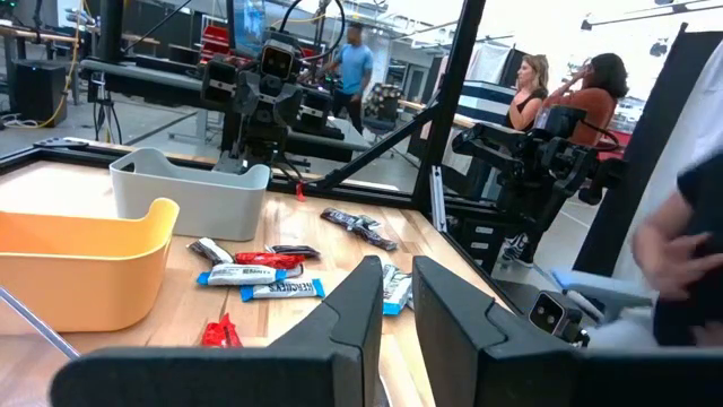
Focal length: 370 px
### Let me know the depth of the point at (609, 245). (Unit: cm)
228.7

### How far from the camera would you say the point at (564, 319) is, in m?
0.411

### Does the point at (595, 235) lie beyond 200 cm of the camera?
Yes.

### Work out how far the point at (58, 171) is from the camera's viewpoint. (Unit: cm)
56.2

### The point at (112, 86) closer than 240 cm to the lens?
Yes.

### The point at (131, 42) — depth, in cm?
100.2

